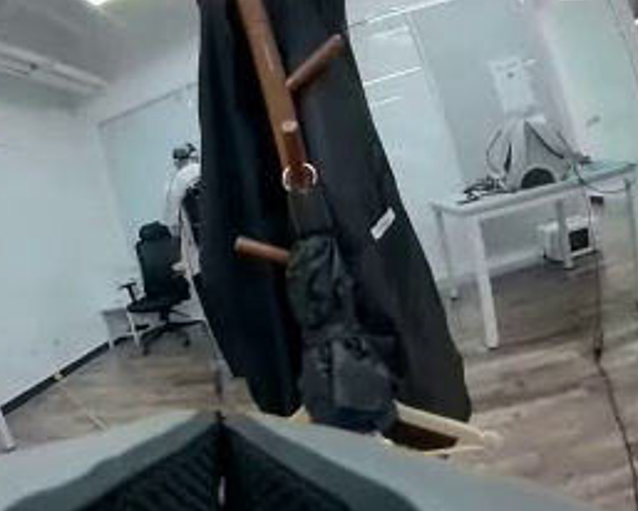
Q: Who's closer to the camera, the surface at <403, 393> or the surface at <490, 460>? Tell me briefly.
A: Closer: the surface at <403, 393>
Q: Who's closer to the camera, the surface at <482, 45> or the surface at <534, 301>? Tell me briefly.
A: Closer: the surface at <534, 301>
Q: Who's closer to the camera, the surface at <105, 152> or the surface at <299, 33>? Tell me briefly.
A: Closer: the surface at <299, 33>
